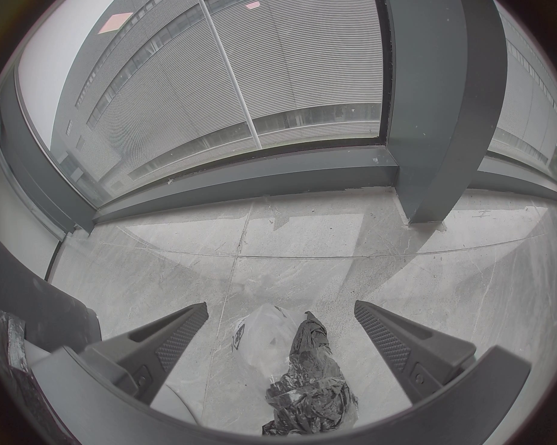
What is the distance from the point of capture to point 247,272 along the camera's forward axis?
0.692ft

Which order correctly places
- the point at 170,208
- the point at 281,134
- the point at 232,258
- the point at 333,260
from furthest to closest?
1. the point at 170,208
2. the point at 281,134
3. the point at 232,258
4. the point at 333,260

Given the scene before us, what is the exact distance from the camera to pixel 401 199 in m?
0.205

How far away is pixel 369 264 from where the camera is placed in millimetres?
175

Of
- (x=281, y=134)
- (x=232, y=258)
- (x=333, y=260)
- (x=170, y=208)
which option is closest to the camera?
(x=333, y=260)

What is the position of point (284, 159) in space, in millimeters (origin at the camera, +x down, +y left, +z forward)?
(-110, -11, 265)

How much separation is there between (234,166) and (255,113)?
108mm

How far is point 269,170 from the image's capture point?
0.848 ft

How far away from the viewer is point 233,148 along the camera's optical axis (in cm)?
31.2

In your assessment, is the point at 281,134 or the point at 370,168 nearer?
the point at 370,168

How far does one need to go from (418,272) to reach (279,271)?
181 mm

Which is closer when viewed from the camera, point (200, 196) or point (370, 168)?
point (370, 168)

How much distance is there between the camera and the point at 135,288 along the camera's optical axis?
0.794 ft

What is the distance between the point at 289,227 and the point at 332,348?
0.551 ft

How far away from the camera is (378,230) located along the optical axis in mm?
196

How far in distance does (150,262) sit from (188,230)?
11.6cm

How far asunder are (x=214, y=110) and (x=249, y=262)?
1.170ft

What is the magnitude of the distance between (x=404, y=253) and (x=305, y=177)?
181mm

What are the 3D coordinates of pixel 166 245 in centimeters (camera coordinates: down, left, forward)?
(4.7, 23.7, 28.7)

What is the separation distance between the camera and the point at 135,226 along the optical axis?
37.4 cm

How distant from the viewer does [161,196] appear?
32.9cm

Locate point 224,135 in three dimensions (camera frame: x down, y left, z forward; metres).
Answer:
(-0.181, 0.111, 0.291)

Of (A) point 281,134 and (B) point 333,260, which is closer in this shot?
(B) point 333,260
